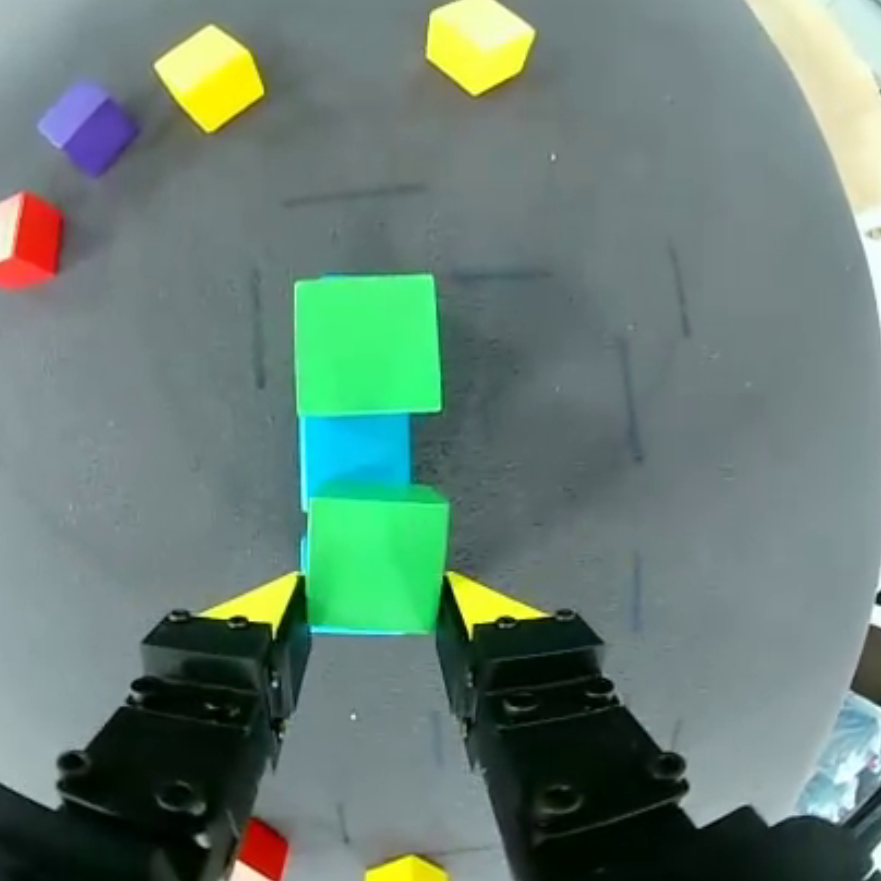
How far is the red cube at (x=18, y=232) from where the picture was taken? around 12.7 centimetres
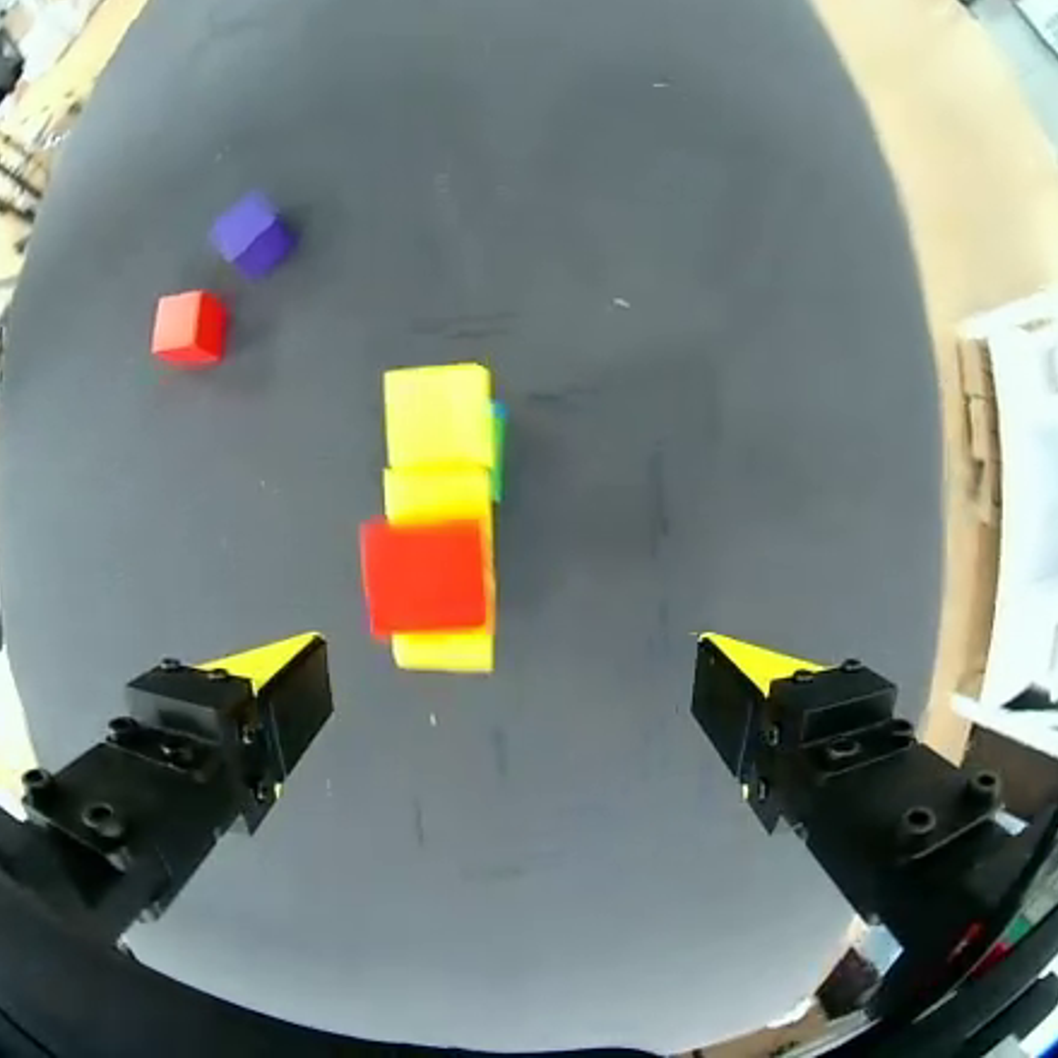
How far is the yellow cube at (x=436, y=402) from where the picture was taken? around 15.1 centimetres
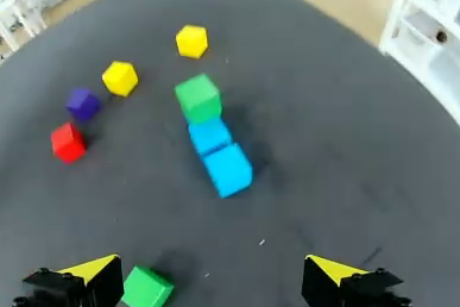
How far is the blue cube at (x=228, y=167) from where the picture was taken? around 20.8 centimetres
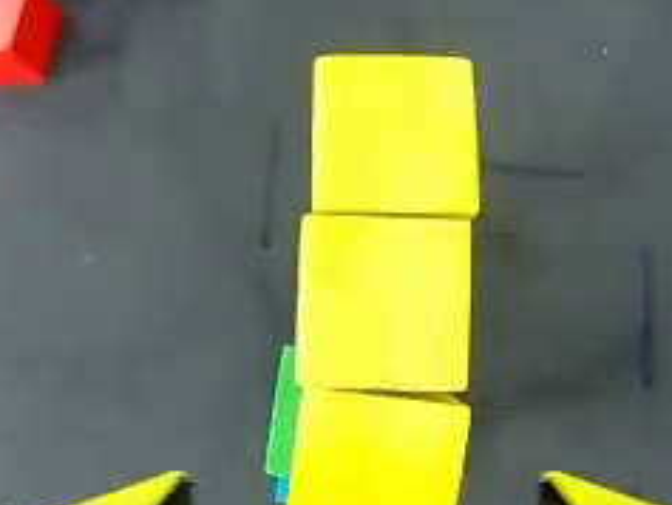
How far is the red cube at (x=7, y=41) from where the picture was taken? around 16.7 centimetres
